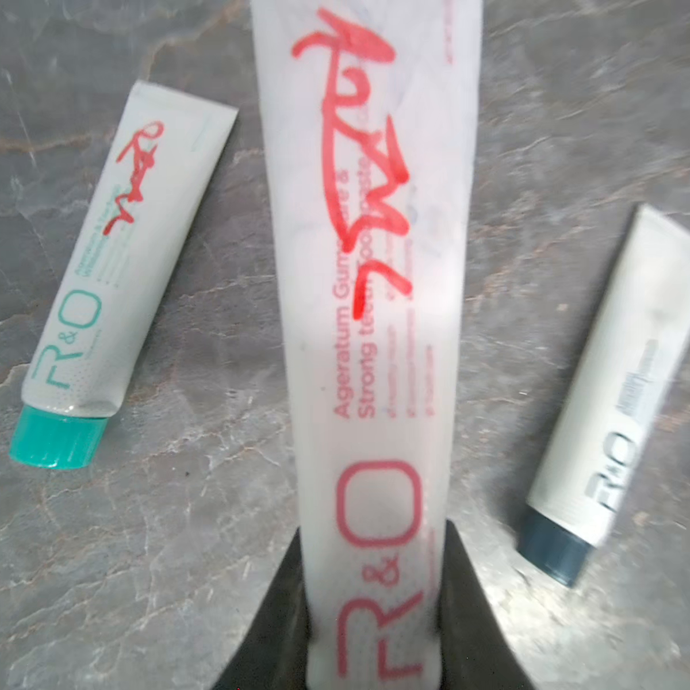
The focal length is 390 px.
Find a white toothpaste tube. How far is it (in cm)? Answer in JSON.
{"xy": [175, 127], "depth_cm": 17.1}
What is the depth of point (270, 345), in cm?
18.0
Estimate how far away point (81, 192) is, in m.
0.177
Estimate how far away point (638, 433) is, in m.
0.164
